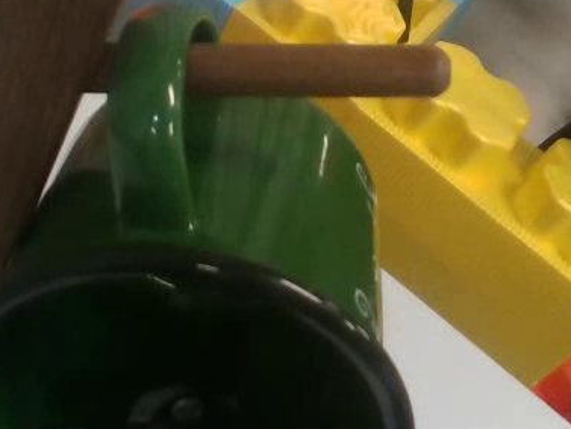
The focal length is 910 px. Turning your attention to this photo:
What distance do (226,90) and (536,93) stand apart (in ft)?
6.266

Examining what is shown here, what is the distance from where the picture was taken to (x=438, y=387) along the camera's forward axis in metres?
0.510

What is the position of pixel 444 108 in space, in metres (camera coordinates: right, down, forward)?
(0.141, -0.094, 0.809)

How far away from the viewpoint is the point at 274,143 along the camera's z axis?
0.185 metres

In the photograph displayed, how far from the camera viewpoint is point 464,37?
1.988 metres

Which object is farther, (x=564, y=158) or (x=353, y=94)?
(x=564, y=158)

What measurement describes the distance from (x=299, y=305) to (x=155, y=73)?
46 millimetres

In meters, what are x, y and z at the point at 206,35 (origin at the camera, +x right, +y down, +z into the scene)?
(-0.015, -0.035, 0.176)

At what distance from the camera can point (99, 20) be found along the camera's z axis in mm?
148

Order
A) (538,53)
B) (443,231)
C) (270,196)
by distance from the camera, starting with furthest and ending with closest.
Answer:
(538,53)
(443,231)
(270,196)

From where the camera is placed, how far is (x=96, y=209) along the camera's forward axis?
17.2cm

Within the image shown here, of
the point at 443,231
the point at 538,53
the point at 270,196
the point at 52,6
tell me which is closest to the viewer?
the point at 52,6

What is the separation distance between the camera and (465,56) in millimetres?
873

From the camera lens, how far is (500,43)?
2.044 metres

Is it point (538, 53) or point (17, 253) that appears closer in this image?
point (17, 253)

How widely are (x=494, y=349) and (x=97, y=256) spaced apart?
2.461 ft

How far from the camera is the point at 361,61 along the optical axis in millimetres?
153

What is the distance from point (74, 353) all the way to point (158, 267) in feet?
0.130

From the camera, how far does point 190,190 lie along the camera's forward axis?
16.1 centimetres

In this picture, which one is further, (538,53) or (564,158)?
(538,53)

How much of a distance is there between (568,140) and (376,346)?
2.533 feet

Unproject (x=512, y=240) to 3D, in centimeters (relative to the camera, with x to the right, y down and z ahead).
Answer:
(19.8, 2.2, 80.1)

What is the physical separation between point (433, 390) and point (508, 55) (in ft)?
5.357
